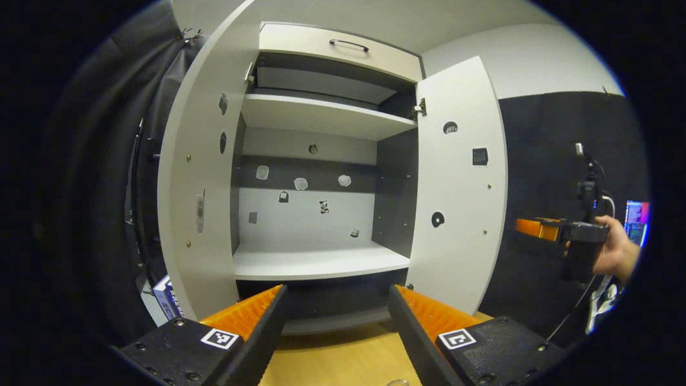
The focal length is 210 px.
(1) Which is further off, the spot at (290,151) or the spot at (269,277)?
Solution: the spot at (290,151)
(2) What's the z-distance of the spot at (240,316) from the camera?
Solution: ~87 millimetres
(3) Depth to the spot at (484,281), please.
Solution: ~298 millimetres
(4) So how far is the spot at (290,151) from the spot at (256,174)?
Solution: ~146 millimetres
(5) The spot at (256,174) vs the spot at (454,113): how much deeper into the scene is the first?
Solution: ~239 millimetres
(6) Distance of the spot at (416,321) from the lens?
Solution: ~87 millimetres
